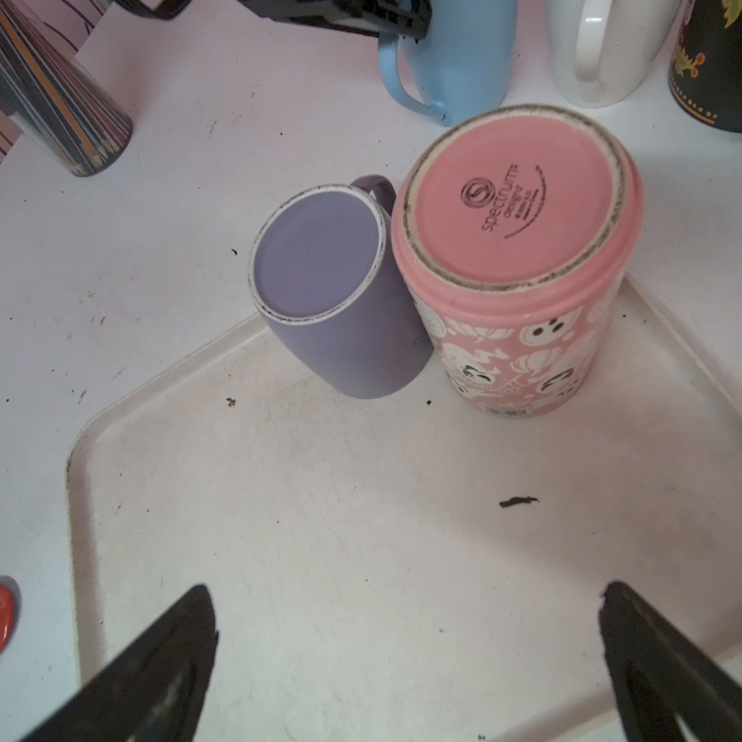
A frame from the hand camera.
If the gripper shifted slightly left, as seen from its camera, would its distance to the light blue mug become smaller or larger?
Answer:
Larger.
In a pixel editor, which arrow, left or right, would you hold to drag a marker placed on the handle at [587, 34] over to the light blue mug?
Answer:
Left.
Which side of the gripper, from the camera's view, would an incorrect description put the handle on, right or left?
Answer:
Left.
